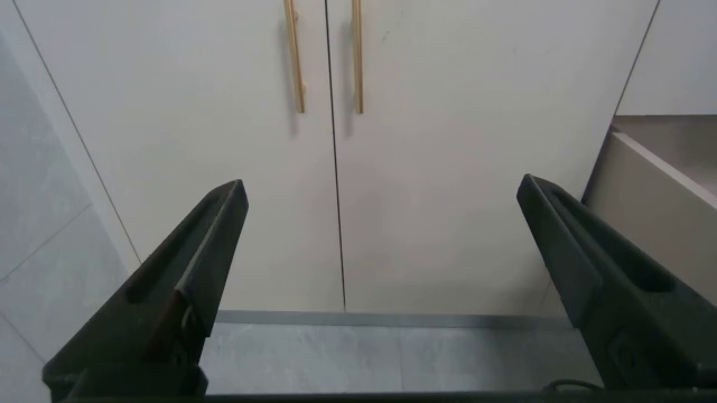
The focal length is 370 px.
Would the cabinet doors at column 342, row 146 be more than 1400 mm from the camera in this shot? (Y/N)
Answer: N
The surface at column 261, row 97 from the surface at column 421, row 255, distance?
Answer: 399 mm
